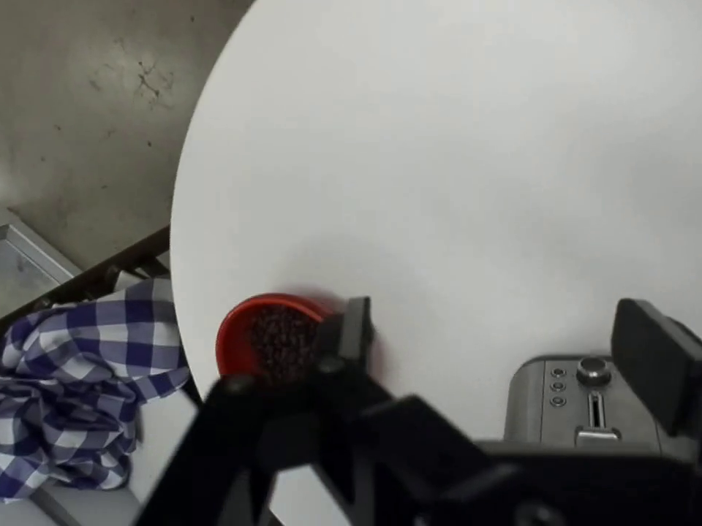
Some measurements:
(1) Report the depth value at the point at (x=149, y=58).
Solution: 166.4 cm.
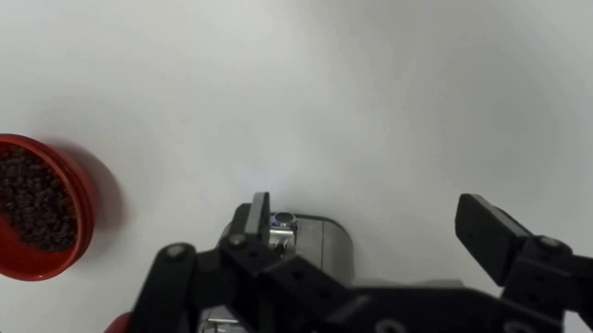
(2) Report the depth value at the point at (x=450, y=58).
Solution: 32.6 cm.
